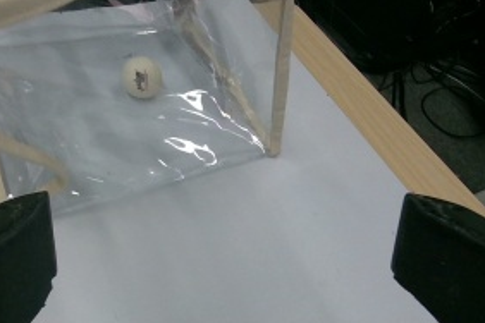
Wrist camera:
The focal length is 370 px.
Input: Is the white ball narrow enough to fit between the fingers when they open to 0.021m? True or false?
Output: False
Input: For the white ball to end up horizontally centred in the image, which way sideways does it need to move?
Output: right
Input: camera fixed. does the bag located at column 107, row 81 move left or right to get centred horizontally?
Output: right
